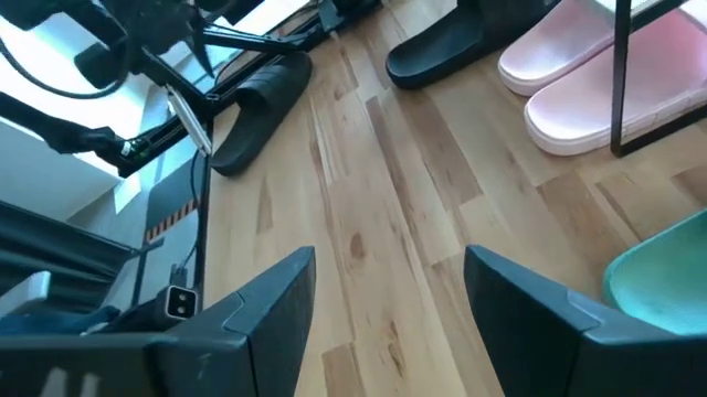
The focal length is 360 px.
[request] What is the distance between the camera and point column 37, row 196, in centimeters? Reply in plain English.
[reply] Along the camera's viewing axis, point column 37, row 196 is 261.4 centimeters out.
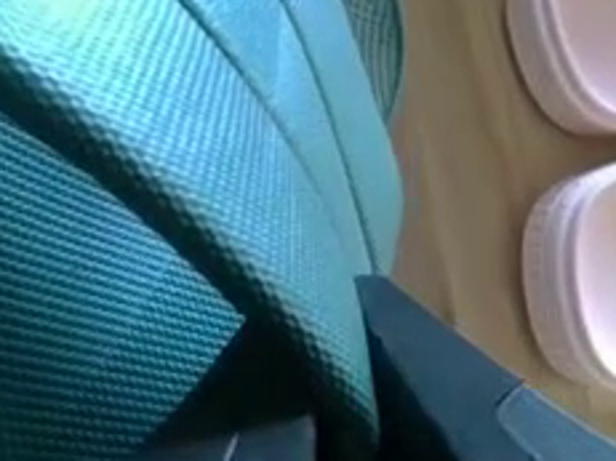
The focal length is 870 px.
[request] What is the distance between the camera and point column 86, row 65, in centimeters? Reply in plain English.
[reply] Along the camera's viewing axis, point column 86, row 65 is 6.8 centimeters out.
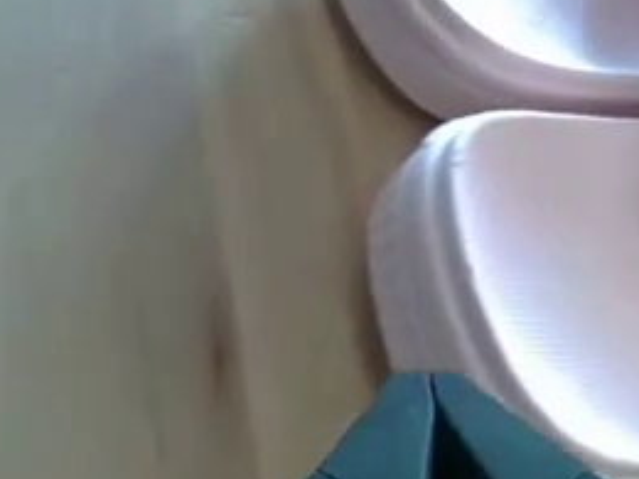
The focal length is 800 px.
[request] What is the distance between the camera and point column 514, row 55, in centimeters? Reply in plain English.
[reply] Along the camera's viewing axis, point column 514, row 55 is 17.7 centimeters out.
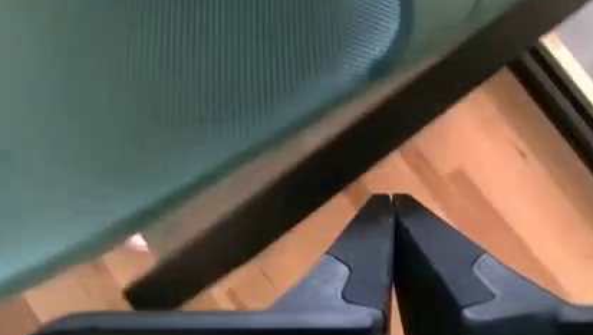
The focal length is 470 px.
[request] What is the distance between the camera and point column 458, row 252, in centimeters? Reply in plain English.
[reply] Along the camera's viewing axis, point column 458, row 252 is 7.3 centimeters out.
